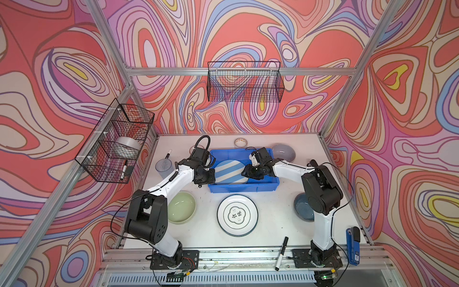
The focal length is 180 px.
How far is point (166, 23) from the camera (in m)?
0.787
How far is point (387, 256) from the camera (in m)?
0.765
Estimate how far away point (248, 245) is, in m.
0.793
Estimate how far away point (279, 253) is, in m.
0.765
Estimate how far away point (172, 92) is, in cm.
103.6
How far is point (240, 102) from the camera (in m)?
1.114
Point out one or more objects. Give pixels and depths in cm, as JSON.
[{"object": "white tape roll", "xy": [123, 146], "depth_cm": 70.8}]
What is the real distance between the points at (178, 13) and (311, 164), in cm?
101.0
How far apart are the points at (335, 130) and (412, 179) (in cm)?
54.9
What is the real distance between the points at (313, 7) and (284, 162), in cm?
68.7
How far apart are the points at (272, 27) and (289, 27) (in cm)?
7.9
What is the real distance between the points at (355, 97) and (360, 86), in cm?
6.6
